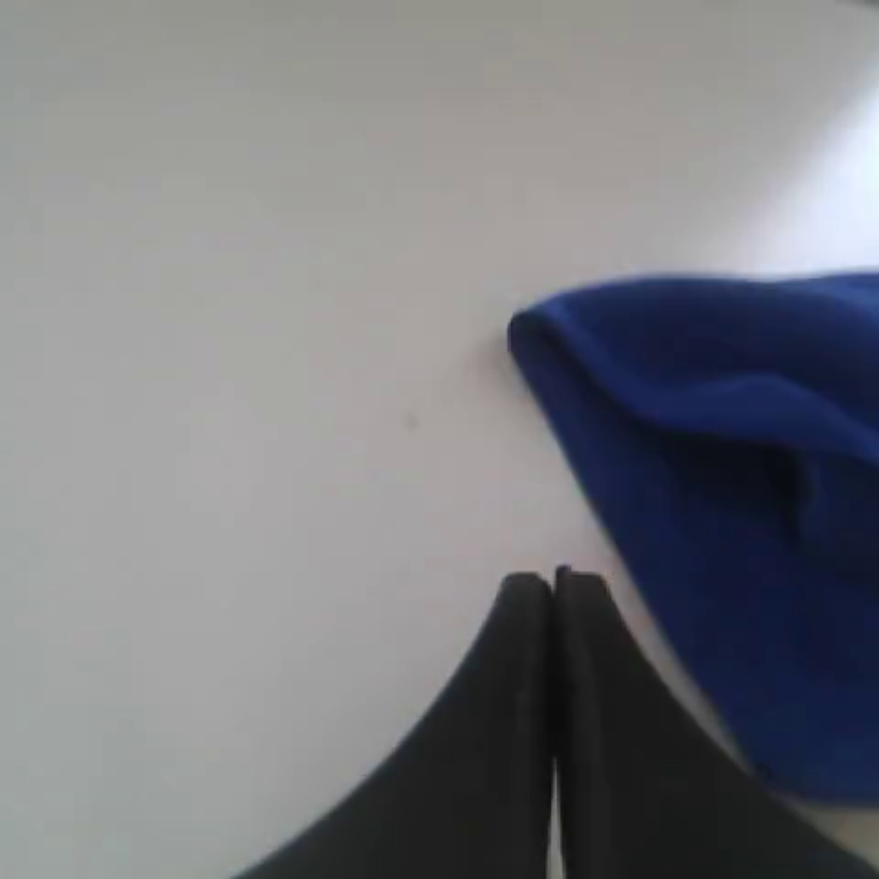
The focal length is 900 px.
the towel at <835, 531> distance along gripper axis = 5.3 inches.
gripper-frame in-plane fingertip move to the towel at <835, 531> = Right: 3.4 inches and down: 2.3 inches.
